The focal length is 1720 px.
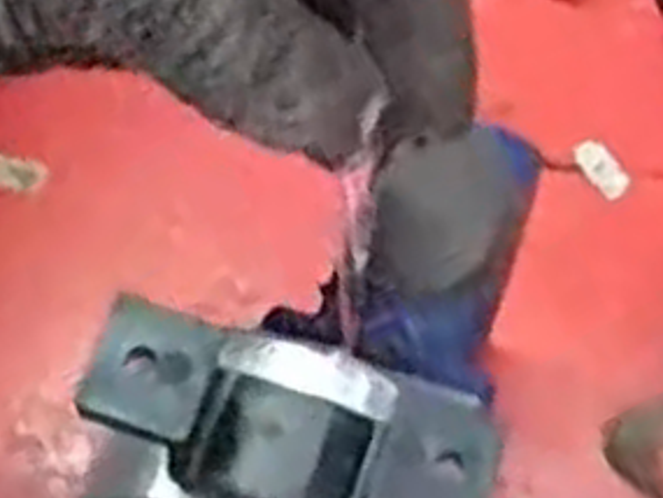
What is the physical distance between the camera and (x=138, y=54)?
0.28 meters

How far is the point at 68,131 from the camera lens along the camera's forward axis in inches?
18.87

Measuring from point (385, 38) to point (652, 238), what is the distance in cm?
19.8

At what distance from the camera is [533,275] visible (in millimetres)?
469

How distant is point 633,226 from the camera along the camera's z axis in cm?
47.7

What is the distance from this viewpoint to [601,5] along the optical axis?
0.51 m

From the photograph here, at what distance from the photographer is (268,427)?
27.9 cm

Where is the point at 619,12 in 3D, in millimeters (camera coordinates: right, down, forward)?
(86, -70, 508)

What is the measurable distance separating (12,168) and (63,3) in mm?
208

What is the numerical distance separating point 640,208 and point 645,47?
0.177ft

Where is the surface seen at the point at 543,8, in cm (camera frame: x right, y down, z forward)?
(6.3, -7.2, 51.0)

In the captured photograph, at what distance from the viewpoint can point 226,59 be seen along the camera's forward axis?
28.3cm

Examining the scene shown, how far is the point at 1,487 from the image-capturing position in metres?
0.44

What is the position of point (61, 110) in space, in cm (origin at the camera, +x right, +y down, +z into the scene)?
(-7.6, -3.9, 48.2)

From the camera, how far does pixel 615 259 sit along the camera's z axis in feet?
1.55

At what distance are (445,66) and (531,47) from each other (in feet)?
0.70
